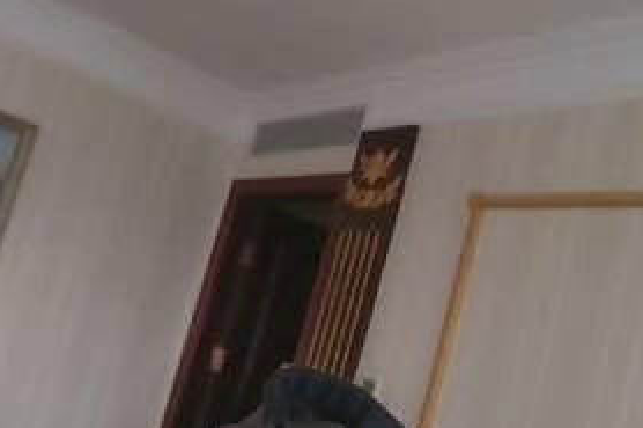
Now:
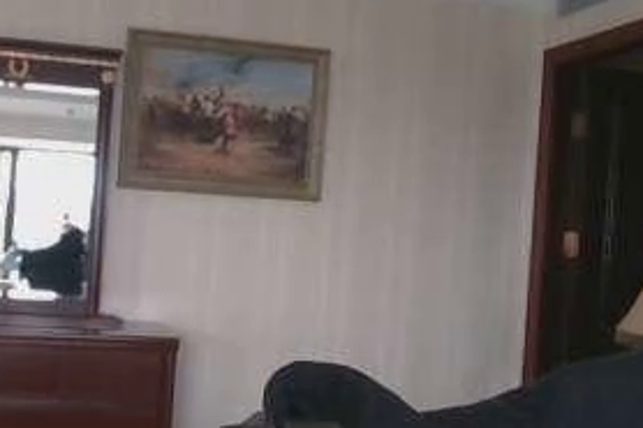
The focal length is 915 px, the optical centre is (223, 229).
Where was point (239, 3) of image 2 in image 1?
out of view
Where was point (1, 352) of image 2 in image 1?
out of view
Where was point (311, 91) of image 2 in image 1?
[10, 160]
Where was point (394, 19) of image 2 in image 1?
[106, 115]
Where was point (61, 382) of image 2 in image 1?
out of view
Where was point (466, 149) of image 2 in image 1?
[143, 250]
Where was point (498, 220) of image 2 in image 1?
[157, 324]
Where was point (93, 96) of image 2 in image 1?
out of view
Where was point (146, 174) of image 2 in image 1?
out of view
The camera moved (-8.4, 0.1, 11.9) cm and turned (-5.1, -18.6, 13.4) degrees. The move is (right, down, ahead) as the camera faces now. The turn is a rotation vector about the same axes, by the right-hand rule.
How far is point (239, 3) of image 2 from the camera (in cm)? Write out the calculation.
Same point in image 1: out of view, so can't triangulate
Depth by eye ≈ 356.2 cm
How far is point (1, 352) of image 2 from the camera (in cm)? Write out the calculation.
Same point in image 1: out of view, so can't triangulate
Depth by eye ≈ 290.1 cm
